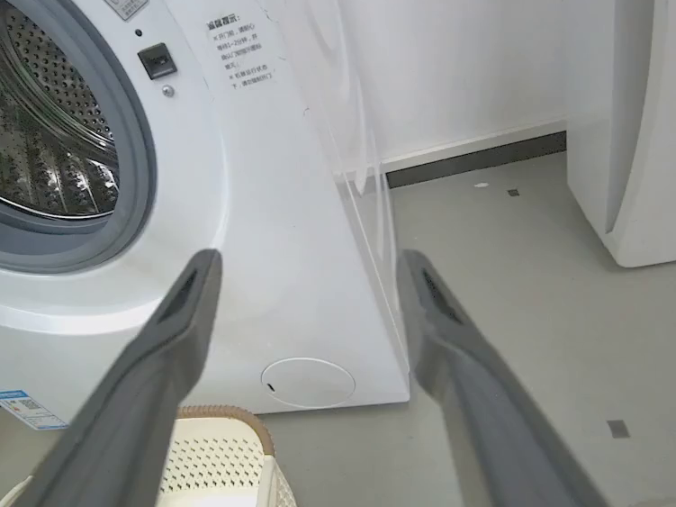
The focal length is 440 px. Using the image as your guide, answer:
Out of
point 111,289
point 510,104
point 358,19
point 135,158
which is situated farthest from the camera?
point 510,104

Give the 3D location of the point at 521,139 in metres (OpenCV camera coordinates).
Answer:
(0.343, -0.216, 0.854)

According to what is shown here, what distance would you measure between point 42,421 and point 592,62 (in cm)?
91.4

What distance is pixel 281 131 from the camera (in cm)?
32.1

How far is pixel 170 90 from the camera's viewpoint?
1.051 ft

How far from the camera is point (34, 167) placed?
529 millimetres

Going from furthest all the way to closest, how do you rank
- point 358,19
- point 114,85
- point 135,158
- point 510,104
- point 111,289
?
point 510,104 > point 358,19 > point 111,289 > point 135,158 > point 114,85

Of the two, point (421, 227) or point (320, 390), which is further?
point (421, 227)

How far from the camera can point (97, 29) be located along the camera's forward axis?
11.54 inches

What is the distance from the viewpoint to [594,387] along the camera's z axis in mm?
538

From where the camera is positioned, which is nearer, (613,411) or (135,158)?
(135,158)

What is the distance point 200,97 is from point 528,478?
32.7 cm

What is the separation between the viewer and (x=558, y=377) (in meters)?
0.559

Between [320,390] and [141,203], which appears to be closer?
[141,203]

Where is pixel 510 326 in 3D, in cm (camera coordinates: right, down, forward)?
(23.5, 9.9, 63.1)

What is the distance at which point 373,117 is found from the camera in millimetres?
842

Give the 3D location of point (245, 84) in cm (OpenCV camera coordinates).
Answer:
(-6.4, -11.7, 29.7)

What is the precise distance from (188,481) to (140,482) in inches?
22.64

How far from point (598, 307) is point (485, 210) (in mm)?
269

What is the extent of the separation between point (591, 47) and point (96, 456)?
0.621 meters

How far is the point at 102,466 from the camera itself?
5.9 cm

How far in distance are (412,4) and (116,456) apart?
78.9 centimetres

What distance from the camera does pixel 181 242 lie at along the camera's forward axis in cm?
42.2
